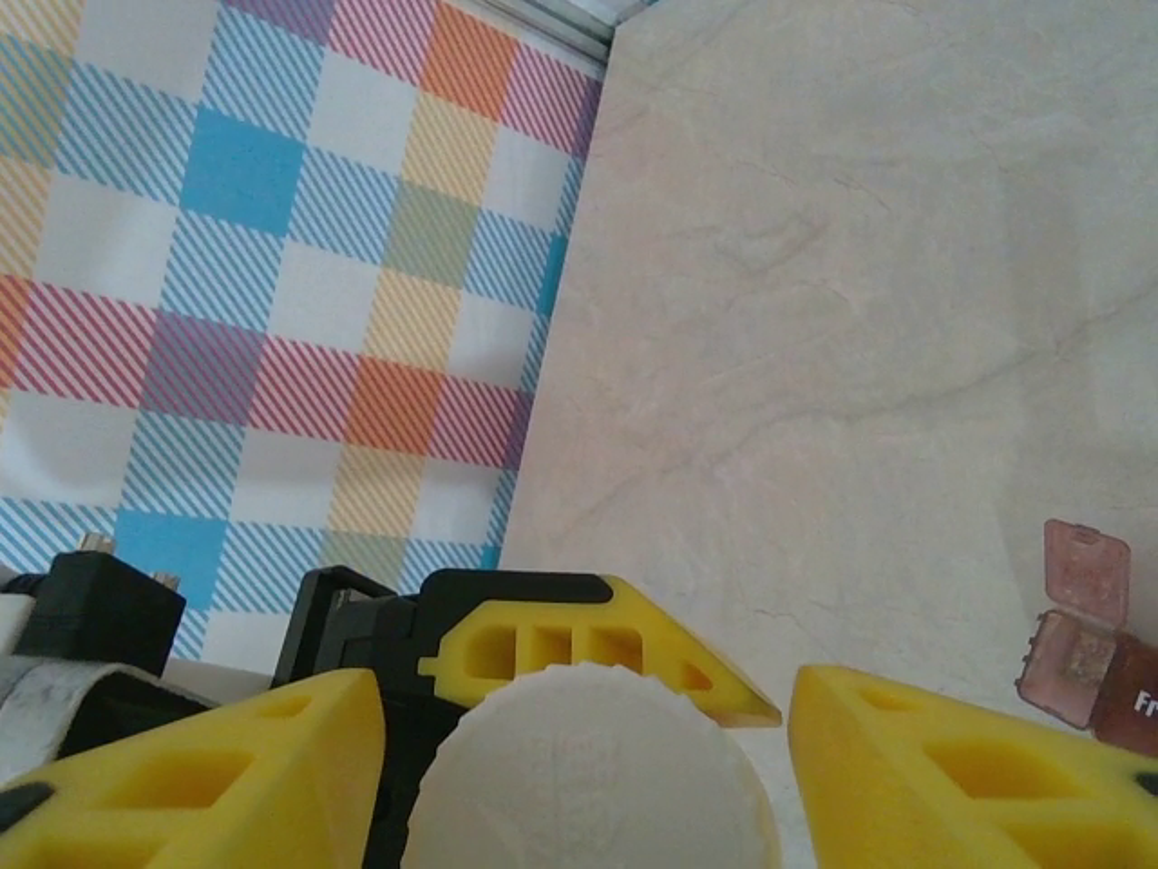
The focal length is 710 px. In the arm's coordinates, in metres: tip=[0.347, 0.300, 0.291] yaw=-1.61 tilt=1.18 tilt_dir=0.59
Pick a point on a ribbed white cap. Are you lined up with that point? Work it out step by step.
Ribbed white cap: at (588, 779)
Spot straight below the gripper: (582, 705)
Error right in the image: about -0.001 m
Error up in the image: about -0.009 m
Image right, in the arm's axes = (cos(yaw), sin(yaw)) = (cos(-1.61), sin(-1.61)) = (-0.039, -0.999)
Image up, in the arm's axes = (-sin(yaw), cos(yaw)) = (0.999, -0.039)
Move = error right * image right + error up * image up = -0.001 * (-0.039, -0.999) + (-0.009) * (0.999, -0.039) = (-0.009, 0.001) m
New position = tip + move = (0.347, 0.300) + (-0.009, 0.001) = (0.338, 0.301) m
Distance to move = sqrt((-0.009)^2 + 0.001^2) = 0.009 m
Lined up (within 0.02 m)? 0.009 < 0.02, so yes
